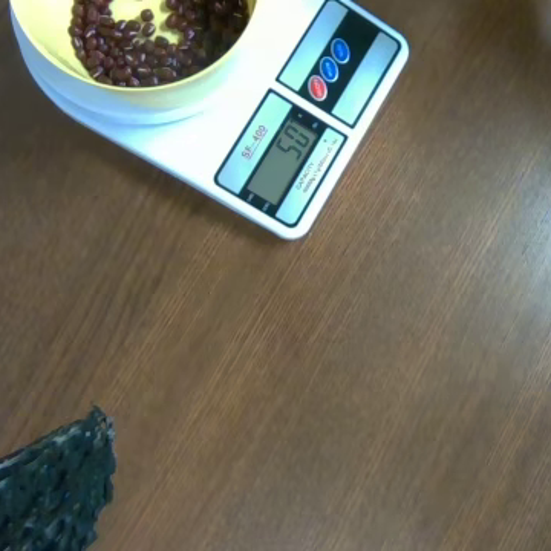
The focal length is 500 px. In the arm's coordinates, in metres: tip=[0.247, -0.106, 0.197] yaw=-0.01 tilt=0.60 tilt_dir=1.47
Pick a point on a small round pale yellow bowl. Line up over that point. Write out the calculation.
Small round pale yellow bowl: at (161, 104)
Going straight down, the gripper lands at: (328, 381)
Error right in the picture ≈ -0.092 m
Error up in the picture ≈ 0.148 m
Picture right, in the arm's axes = (cos(yaw), sin(yaw)) = (cos(-0.01), sin(-0.01)) = (1.000, -0.010)
Picture up, in the arm's axes = (-sin(yaw), cos(yaw)) = (0.010, 1.000)
Move = error right * picture right + error up * picture up = -0.092 * (1.000, -0.010) + 0.148 * (0.010, 1.000) = (-0.091, 0.149) m
New position = tip + move = (0.247, -0.106) + (-0.091, 0.149) = (0.156, 0.043) m
Length of the move = sqrt((-0.091)^2 + 0.149^2) = 0.175 m
Lined up to begin with (within 0.02 m)? 0.175 >= 0.02, so no
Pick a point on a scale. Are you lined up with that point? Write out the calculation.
Scale: at (264, 150)
Going straight down, the gripper lands at: (328, 381)
Error right in the picture ≈ -0.041 m
Error up in the picture ≈ 0.137 m
Picture right, in the arm's axes = (cos(yaw), sin(yaw)) = (cos(-0.01), sin(-0.01)) = (1.000, -0.010)
Picture up, in the arm's axes = (-sin(yaw), cos(yaw)) = (0.010, 1.000)
Move = error right * picture right + error up * picture up = -0.041 * (1.000, -0.010) + 0.137 * (0.010, 1.000) = (-0.040, 0.137) m
New position = tip + move = (0.247, -0.106) + (-0.040, 0.137) = (0.207, 0.031) m
Length of the move = sqrt((-0.040)^2 + 0.137^2) = 0.143 m
Lined up (within 0.02 m)? 0.143 >= 0.02, so no
